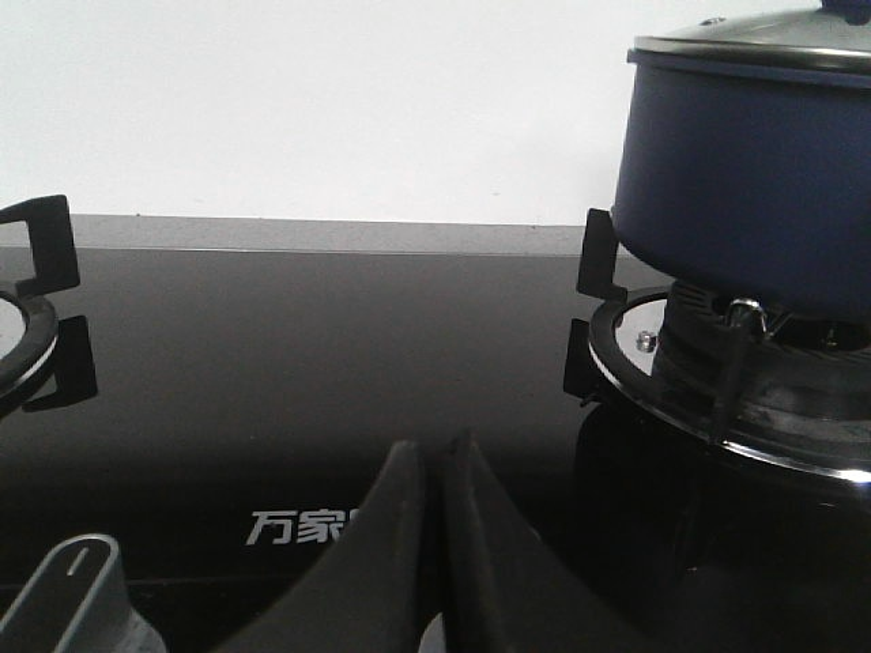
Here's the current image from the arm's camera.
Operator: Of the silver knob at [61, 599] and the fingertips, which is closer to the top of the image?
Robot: the fingertips
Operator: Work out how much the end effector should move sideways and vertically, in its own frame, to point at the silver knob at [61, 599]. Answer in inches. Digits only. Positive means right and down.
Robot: (-3.4, +1.9)
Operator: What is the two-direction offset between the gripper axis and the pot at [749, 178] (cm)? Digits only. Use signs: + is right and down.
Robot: (+11.3, -2.8)
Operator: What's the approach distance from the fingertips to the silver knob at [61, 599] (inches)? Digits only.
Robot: 1.1
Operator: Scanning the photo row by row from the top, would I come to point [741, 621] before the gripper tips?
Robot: no
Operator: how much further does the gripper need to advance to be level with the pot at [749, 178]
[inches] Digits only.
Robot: 5.5
